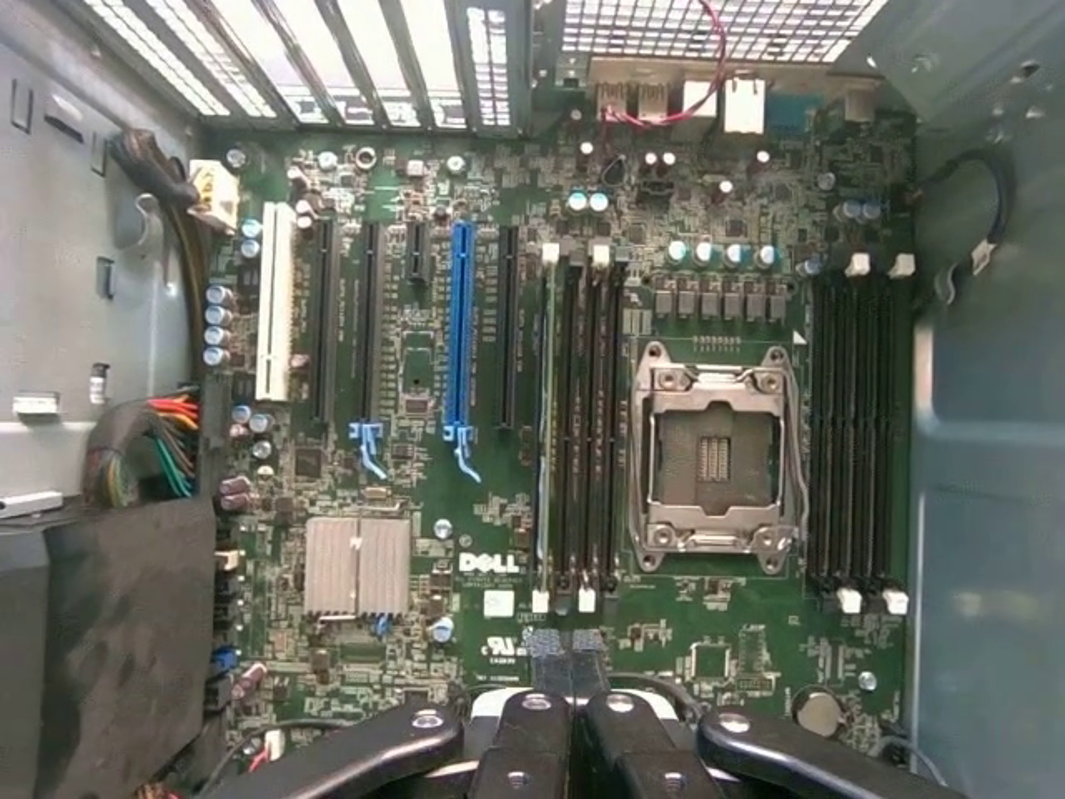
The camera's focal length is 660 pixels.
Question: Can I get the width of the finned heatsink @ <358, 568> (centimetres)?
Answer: Looks like 5 centimetres.

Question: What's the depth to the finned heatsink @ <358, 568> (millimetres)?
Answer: I'd estimate 288 millimetres.

